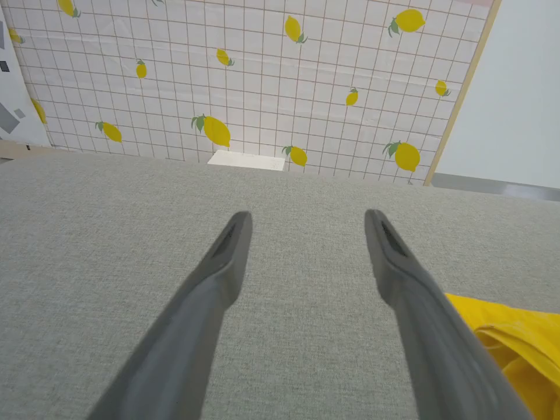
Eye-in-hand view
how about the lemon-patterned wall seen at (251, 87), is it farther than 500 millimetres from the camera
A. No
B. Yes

B. Yes

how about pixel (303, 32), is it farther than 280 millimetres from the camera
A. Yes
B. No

A. Yes

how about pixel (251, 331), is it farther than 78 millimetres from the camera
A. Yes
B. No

A. Yes

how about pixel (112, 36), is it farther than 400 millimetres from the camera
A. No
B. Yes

B. Yes

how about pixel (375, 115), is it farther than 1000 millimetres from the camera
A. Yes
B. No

B. No

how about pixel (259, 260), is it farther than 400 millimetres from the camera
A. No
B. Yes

A. No

